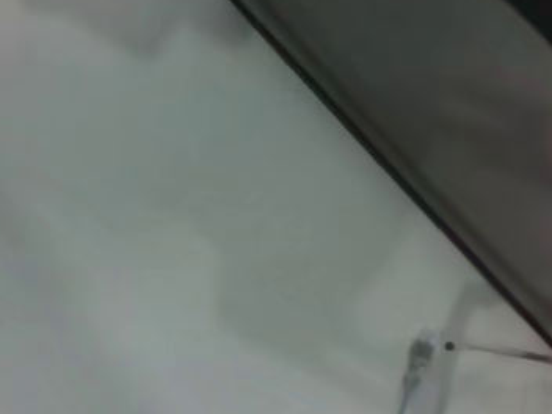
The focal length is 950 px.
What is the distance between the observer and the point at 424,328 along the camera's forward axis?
267 mm

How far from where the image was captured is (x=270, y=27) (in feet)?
0.914

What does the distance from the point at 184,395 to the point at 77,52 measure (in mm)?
114

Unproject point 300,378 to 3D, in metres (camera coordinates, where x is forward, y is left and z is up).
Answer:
(0.273, -0.007, -0.050)

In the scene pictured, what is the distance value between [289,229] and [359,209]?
22 millimetres

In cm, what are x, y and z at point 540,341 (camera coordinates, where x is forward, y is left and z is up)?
(25.9, -7.1, -3.6)

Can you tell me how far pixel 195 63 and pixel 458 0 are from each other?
8.0cm

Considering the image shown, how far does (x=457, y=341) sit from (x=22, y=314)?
13.4cm

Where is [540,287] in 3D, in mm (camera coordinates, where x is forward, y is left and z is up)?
(257, -71, -22)

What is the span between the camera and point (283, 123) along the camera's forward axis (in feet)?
0.932

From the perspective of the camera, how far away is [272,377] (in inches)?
10.82

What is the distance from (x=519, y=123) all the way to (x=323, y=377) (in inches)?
3.52

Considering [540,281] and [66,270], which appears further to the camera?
[66,270]

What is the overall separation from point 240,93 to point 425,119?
0.057 metres

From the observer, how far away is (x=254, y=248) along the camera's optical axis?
0.922ft

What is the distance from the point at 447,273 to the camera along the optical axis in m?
0.267

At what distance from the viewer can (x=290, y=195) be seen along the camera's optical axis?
0.281 m

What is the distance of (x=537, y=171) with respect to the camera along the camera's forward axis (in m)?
0.261

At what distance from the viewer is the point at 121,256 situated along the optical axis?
0.291m
